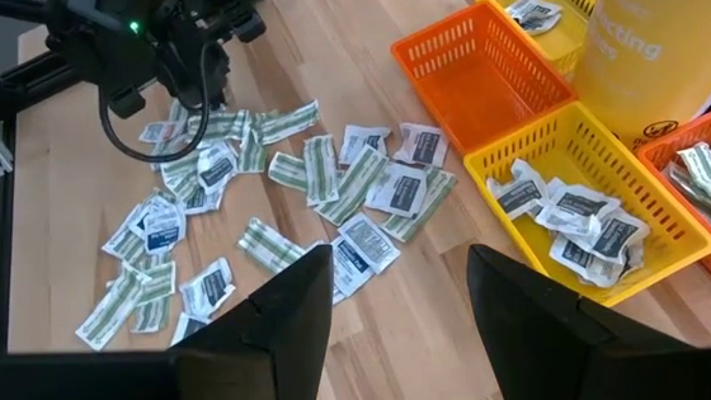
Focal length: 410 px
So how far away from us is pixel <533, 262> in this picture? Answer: 301 mm
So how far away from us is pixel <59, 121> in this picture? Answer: 580 mm
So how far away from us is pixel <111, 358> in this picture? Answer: 36 mm
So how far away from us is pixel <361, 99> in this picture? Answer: 471 mm
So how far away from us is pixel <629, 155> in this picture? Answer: 311 mm
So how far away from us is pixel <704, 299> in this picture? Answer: 309 mm
